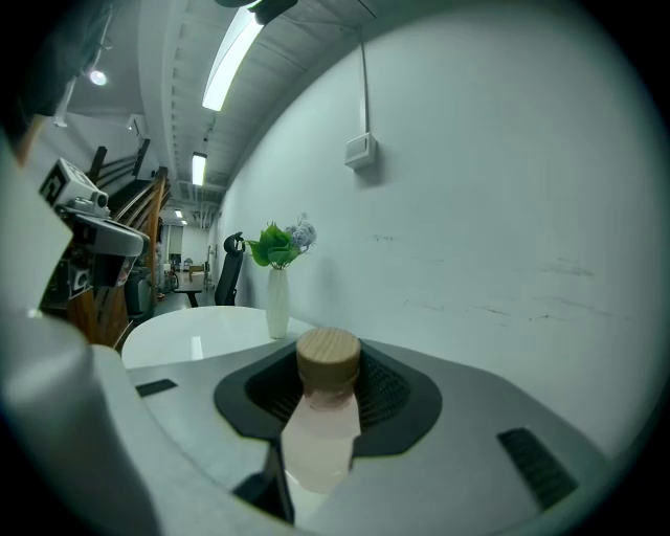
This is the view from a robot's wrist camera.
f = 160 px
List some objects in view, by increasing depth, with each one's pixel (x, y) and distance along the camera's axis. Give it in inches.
1. white electrical box: [360, 152], 15.7 in
2. white vase: [277, 304], 17.6 in
3. black office chair: [225, 291], 41.6 in

